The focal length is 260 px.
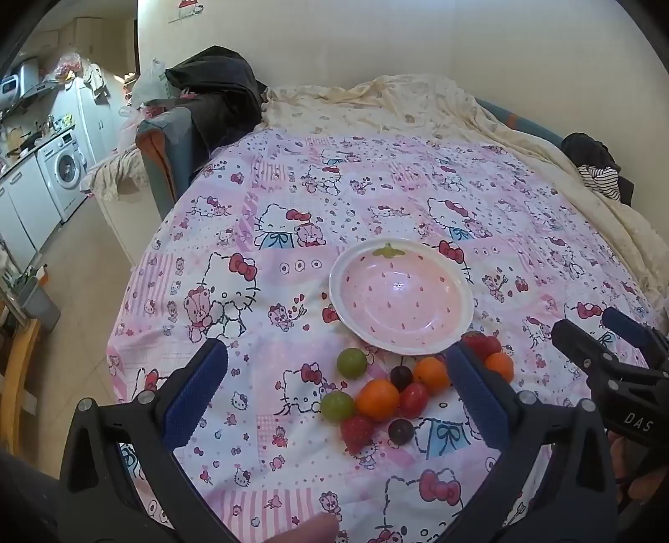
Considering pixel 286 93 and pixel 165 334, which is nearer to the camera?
pixel 165 334

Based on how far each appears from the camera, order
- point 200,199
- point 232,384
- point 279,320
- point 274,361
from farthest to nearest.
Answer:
point 200,199
point 279,320
point 274,361
point 232,384

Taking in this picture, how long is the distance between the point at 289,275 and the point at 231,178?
263 mm

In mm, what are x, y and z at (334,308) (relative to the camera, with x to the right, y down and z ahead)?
(-2, 50, 315)

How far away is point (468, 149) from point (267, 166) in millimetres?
777

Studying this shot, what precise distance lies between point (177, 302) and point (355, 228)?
0.965ft

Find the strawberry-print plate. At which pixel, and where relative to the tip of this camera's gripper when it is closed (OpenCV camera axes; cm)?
(462,292), offset (17.8, 0.0, 20.1)

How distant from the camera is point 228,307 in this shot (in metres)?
0.300

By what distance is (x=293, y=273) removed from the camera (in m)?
0.347

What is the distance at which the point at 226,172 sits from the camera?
45.7cm

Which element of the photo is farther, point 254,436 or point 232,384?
point 232,384

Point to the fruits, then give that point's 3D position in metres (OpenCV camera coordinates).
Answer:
(378, 398), at (0.039, 0.119, 0.211)

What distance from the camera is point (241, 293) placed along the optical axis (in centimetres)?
30.7

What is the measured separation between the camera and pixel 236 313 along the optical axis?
0.976 ft

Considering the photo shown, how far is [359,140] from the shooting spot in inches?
31.26

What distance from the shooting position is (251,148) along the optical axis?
548 millimetres

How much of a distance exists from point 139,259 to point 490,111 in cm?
183.0

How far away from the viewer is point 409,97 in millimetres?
1184

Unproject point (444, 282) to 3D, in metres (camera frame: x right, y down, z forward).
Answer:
(0.161, 0.022, 0.359)
